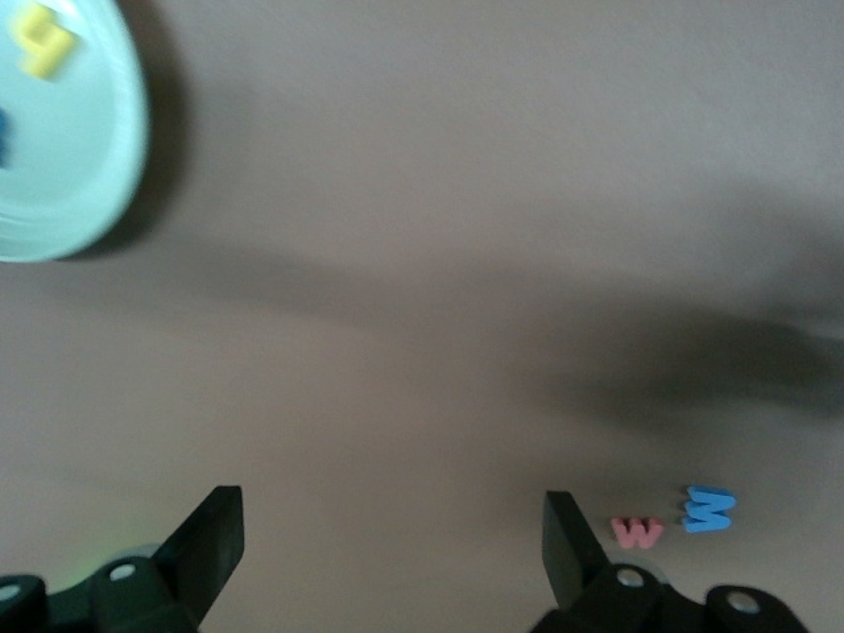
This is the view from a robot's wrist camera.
How should I move, left or right, to get my gripper in line with the round pale green plastic plate near (74, 132)?
[A] right
[B] left
[B] left
Tell me how far into the scene the round pale green plastic plate near (74, 132) sits, measured from the camera.
[A] 6.5 inches
[B] 3.7 inches
[C] 11.6 inches
[D] 20.6 inches
[C] 11.6 inches
how about the round pale green plastic plate near (74, 132), up or down from the tool axis in the gripper cam?
[A] down
[B] up
[B] up
